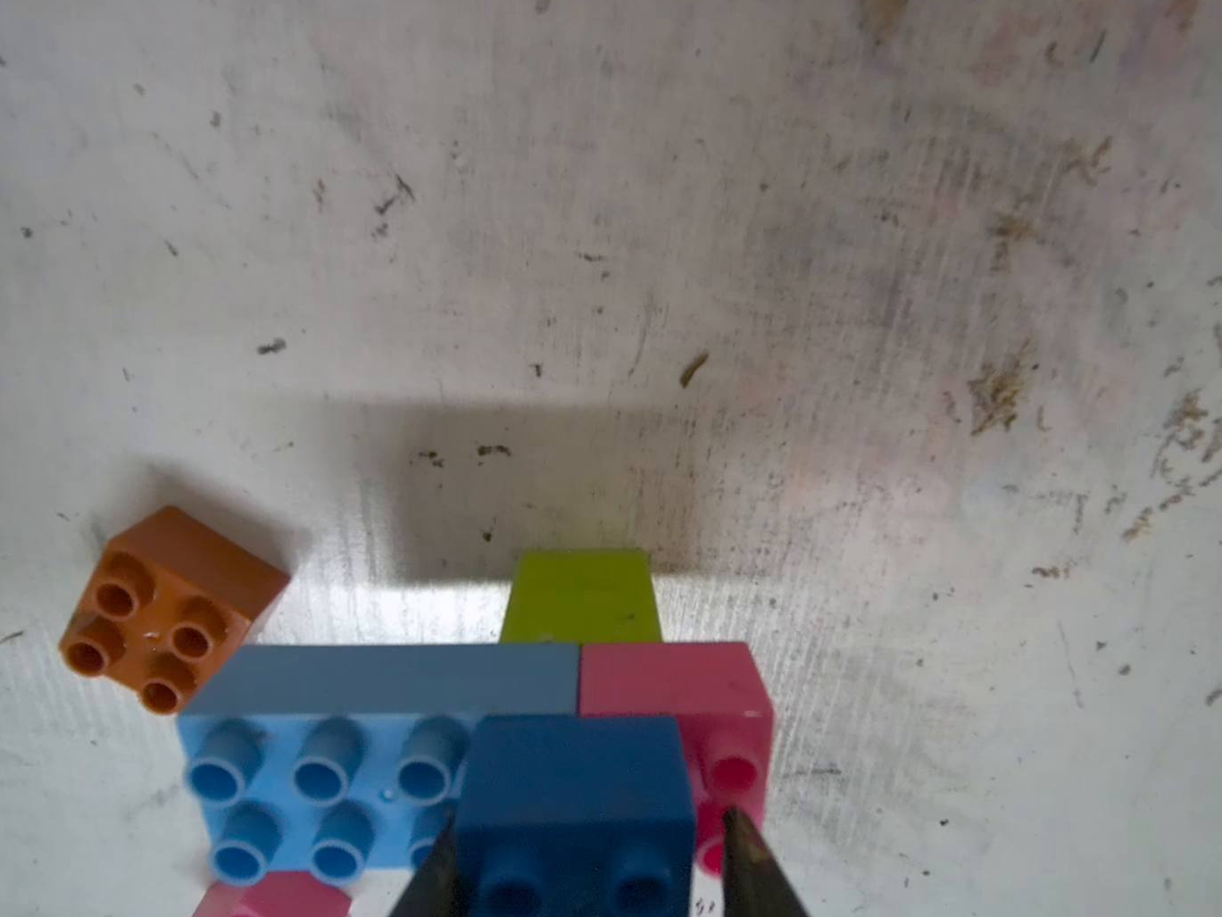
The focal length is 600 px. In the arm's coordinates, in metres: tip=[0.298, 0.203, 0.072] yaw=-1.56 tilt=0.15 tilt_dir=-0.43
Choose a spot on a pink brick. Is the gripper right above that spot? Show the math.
Pink brick: pixel (674, 681)
Spot straight below the gripper: (604, 854)
Gap right in the picture ≈ 0.011 m
Gap up in the picture ≈ 0.023 m
Picture right, in the arm's axes = (cos(yaw), sin(yaw)) = (cos(-1.56), sin(-1.56)) = (0.011, -1.000)
Picture up, in the arm's axes = (-sin(yaw), cos(yaw)) = (1.000, 0.011)
Move = gap right × picture right + gap up × picture up = 0.011 × (0.011, -1.000) + 0.023 × (1.000, 0.011) = (0.023, -0.011) m
New position = tip + move = (0.298, 0.203) + (0.023, -0.011) = (0.321, 0.192) m
Length of the move = √(0.023² + (-0.011)²) = 0.025 m
Lined up (within 0.02 m)? 0.025 ≥ 0.02, so no
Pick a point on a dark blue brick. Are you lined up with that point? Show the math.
Dark blue brick: pixel (575, 843)
Spot straight below the gripper: (604, 854)
Gap right in the picture ≈ -0.005 m
Gap up in the picture ≈ 0.017 m
Picture right, in the arm's axes = (cos(yaw), sin(yaw)) = (cos(-1.56), sin(-1.56)) = (0.011, -1.000)
Picture up, in the arm's axes = (-sin(yaw), cos(yaw)) = (1.000, 0.011)
Move = gap right × picture right + gap up × picture up = -0.005 × (0.011, -1.000) + 0.017 × (1.000, 0.011) = (0.017, 0.005) m
New position = tip + move = (0.298, 0.203) + (0.017, 0.005) = (0.315, 0.208) m
Length of the move = √(0.017² + 0.005²) = 0.018 m
Lined up (within 0.02 m)? 0.018 < 0.02, so yes
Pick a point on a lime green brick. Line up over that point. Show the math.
Lime green brick: pixel (581, 598)
Spot straight below the gripper: (604, 854)
Gap right in the picture ≈ -0.003 m
Gap up in the picture ≈ 0.020 m
Picture right, in the arm's axes = (cos(yaw), sin(yaw)) = (cos(-1.56), sin(-1.56)) = (0.011, -1.000)
Picture up, in the arm's axes = (-sin(yaw), cos(yaw)) = (1.000, 0.011)
Move = gap right × picture right + gap up × picture up = -0.003 × (0.011, -1.000) + 0.020 × (1.000, 0.011) = (0.020, 0.003) m
New position = tip + move = (0.298, 0.203) + (0.020, 0.003) = (0.318, 0.206) m
Length of the move = √(0.020² + 0.003²) = 0.02022 m
Already lined up (within 0.02 m)? 0.02022 ≥ 0.02, so no
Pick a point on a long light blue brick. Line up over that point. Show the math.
Long light blue brick: pixel (321, 787)
Spot straight below the gripper: (604, 854)
Gap right in the picture ≈ -0.045 m
Gap up in the picture ≈ 0.009 m
Picture right, in the arm's axes = (cos(yaw), sin(yaw)) = (cos(-1.56), sin(-1.56)) = (0.011, -1.000)
Picture up, in the arm's axes = (-sin(yaw), cos(yaw)) = (1.000, 0.011)
Move = gap right × picture right + gap up × picture up = -0.045 × (0.011, -1.000) + 0.009 × (1.000, 0.011) = (0.009, 0.045) m
New position = tip + move = (0.298, 0.203) + (0.009, 0.045) = (0.307, 0.248) m
Length of the move = √(0.009² + 0.045²) = 0.046 m
Already lined up (within 0.02 m)? 0.046 ≥ 0.02, so no
